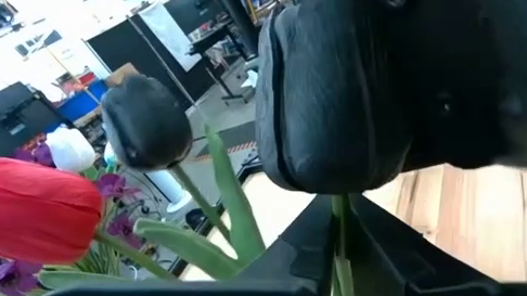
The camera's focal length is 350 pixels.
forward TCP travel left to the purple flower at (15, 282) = 8.2 cm
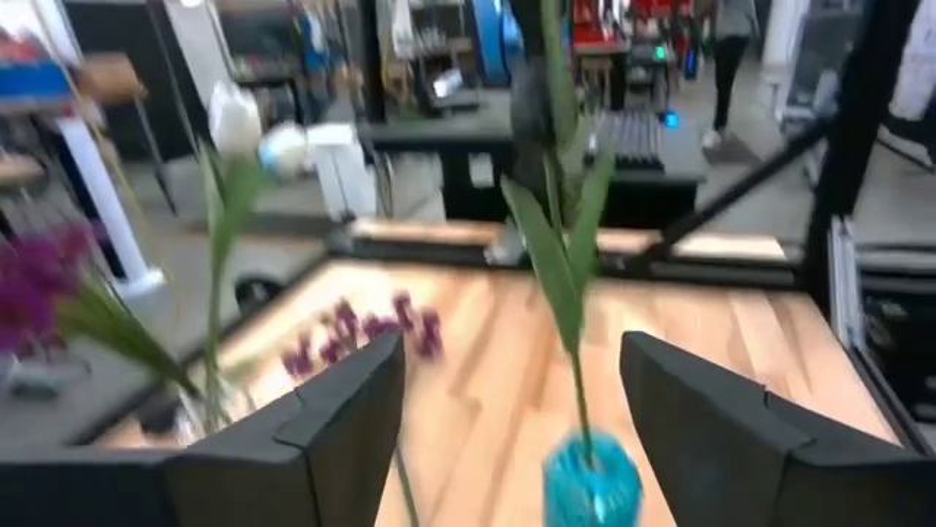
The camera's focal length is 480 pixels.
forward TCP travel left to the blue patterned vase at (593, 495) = 9.4 cm
